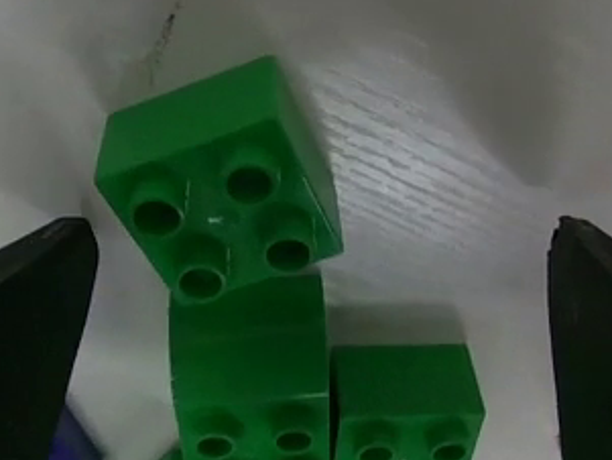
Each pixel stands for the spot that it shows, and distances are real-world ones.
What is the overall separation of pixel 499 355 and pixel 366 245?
4.9cm

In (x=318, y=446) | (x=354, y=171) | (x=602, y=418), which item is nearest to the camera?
(x=602, y=418)

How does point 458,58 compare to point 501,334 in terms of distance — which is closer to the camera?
point 458,58

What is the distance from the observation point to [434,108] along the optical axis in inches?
5.62

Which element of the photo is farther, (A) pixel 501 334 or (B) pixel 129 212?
(A) pixel 501 334

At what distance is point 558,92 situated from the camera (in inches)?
5.59

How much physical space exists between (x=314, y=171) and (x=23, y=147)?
5.3cm

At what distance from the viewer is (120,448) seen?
0.666 feet

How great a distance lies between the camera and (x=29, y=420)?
13.3 centimetres

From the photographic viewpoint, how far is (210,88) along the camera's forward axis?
0.132 m

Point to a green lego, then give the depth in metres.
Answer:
[220, 182], 0.122 metres

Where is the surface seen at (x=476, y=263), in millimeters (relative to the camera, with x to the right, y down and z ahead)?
(36, 7, 169)

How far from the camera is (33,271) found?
0.131 metres

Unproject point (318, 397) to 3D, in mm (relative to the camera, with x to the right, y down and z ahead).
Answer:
(3, 33, 162)

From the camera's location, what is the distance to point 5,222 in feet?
0.505

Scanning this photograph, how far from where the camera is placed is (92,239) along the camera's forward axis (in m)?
0.158

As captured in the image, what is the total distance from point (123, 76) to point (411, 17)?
0.163ft

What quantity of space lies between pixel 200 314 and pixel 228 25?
61mm
